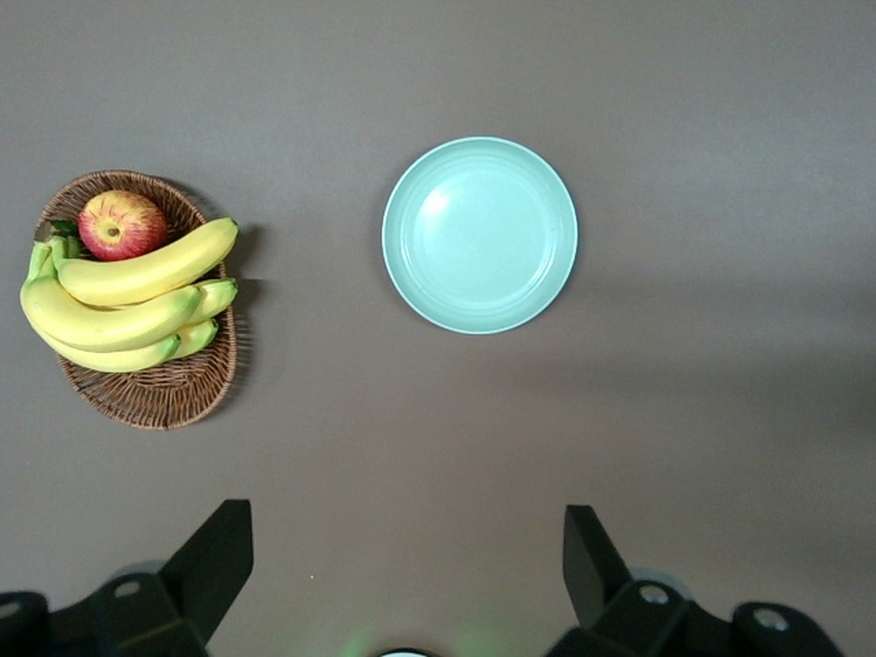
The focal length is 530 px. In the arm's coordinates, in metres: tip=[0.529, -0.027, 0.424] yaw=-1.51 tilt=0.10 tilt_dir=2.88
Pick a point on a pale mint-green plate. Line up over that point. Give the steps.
Pale mint-green plate: at (479, 218)
Spot straight below the gripper: (445, 323)
Offset right in the picture ≈ 0.038 m
Offset up in the picture ≈ 0.108 m
Picture right, in the arm's axes = (cos(yaw), sin(yaw)) = (cos(-1.51), sin(-1.51)) = (0.061, -0.998)
Picture up, in the arm's axes = (-sin(yaw), cos(yaw)) = (0.998, 0.061)
Move = offset right × picture right + offset up × picture up = 0.038 × (0.061, -0.998) + 0.108 × (0.998, 0.061) = (0.110, -0.031) m
Goal = tip + move = (0.529, -0.027) + (0.110, -0.031) = (0.639, -0.058) m
Length of the move = √(0.110² + (-0.031)²) = 0.114 m
Lined up before moving (within 0.02 m)? 0.114 ≥ 0.02, so no
